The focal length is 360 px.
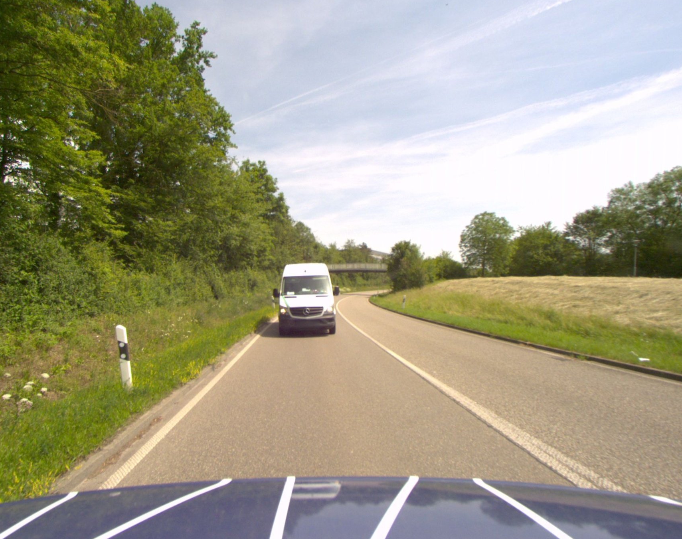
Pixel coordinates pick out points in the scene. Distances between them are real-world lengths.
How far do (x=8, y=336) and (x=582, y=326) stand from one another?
14.3m

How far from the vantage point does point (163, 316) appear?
12.2 meters

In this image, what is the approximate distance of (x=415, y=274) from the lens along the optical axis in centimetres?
4768

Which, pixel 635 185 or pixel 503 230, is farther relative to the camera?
pixel 503 230

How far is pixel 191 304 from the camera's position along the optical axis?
52.9 feet

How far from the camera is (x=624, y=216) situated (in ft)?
144

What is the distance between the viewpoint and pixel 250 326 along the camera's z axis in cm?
1281

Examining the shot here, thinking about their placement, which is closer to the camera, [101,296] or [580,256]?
[101,296]

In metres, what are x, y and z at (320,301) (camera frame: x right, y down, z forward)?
(-0.82, 1.15, 12.70)

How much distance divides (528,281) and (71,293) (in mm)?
26189

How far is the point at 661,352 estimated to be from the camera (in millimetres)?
9630

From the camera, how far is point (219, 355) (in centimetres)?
802

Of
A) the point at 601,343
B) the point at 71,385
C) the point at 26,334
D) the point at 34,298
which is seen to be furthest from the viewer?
the point at 601,343

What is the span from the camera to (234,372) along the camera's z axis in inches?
282

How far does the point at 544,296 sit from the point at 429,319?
250 inches

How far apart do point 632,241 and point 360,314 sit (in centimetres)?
3631

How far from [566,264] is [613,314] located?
50604mm

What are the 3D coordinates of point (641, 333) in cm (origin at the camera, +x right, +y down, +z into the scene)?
(783, 177, 1081)

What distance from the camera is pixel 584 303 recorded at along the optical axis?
16.8 meters

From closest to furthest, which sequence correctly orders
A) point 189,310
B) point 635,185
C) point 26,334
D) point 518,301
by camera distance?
1. point 26,334
2. point 189,310
3. point 518,301
4. point 635,185

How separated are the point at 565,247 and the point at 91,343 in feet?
210

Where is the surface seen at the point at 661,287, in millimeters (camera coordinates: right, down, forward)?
(12845, 860, 16864)

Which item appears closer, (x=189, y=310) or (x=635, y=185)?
(x=189, y=310)
